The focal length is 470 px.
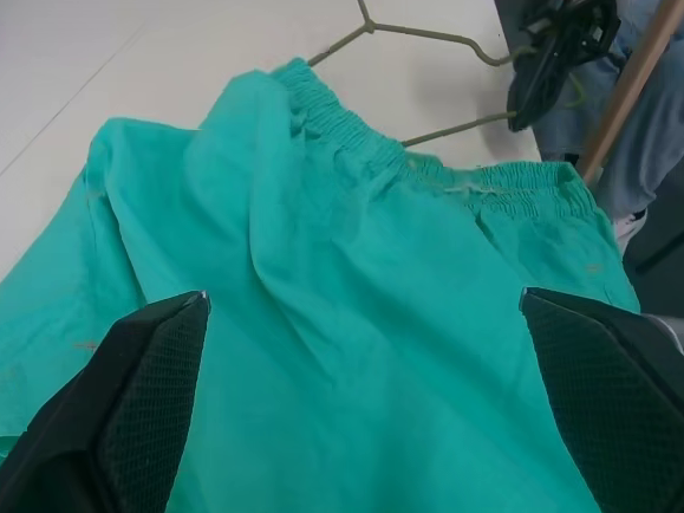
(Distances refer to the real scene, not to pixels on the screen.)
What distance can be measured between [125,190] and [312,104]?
0.406ft

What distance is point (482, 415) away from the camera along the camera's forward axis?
0.19 meters

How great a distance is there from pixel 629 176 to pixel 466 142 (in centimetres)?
94.5

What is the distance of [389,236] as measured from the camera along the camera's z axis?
242 mm

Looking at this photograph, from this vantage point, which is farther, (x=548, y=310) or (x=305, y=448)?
(x=305, y=448)

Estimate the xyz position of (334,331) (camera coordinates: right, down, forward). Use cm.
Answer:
(-0.3, 3.3, 20.2)

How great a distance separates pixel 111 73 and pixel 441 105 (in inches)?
11.30

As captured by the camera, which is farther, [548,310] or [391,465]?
[391,465]

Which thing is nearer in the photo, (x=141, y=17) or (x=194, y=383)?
(x=194, y=383)

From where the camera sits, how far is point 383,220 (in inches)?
9.83

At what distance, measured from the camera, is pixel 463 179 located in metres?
0.30

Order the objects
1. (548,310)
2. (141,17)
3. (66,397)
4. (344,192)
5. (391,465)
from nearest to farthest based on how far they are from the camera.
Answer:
(66,397) < (548,310) < (391,465) < (344,192) < (141,17)

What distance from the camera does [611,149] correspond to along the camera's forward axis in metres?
1.08

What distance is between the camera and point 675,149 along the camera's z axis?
3.258ft

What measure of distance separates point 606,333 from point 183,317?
0.245ft

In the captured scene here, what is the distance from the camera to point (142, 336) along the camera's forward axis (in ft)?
0.24

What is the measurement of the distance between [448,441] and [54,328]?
0.17m

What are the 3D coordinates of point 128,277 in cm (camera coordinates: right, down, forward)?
(-9.7, 1.0, 20.9)

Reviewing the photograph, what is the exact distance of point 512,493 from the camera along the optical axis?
0.17 meters

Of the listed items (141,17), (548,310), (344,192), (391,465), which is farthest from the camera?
(141,17)

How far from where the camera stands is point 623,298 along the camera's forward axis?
24.1 cm

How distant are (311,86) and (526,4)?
163 millimetres

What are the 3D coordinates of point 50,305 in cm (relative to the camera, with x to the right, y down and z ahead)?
(-12.5, 2.1, 19.5)
